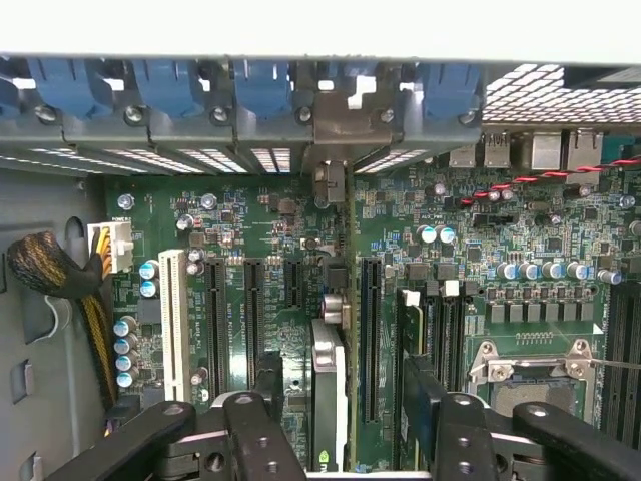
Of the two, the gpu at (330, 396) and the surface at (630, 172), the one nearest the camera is the gpu at (330, 396).
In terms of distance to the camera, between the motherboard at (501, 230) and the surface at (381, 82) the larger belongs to the motherboard at (501, 230).
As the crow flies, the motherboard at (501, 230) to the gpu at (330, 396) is 14 cm.
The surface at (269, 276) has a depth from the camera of 21 cm.
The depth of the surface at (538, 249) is 22 cm.
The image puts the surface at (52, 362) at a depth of 17 cm.
